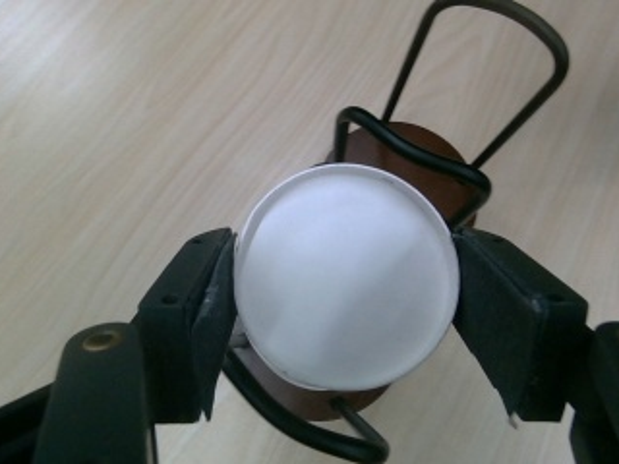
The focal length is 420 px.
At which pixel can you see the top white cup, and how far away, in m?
(345, 277), 0.092 m

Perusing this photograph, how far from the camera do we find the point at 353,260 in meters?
0.093

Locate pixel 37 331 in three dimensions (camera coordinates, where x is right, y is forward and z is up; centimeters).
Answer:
(-16.6, 25.3, -6.1)

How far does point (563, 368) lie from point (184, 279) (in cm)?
6.8

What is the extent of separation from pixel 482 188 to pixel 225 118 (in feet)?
0.665

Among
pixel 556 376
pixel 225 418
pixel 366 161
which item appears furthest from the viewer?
pixel 366 161

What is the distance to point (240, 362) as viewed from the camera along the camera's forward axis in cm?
12.4

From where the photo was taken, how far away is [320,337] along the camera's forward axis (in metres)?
0.090

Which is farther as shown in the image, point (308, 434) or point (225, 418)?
point (225, 418)

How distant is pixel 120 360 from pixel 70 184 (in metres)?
0.264

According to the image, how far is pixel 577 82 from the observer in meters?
0.326

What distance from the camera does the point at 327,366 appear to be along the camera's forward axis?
3.50 inches

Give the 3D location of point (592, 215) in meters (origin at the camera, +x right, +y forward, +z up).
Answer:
(0.196, 0.292, 0.011)

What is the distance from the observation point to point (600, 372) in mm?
63

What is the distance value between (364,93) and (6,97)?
26.3 cm

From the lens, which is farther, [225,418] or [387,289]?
[225,418]

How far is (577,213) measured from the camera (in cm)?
29.2

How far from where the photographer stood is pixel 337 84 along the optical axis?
1.038 ft
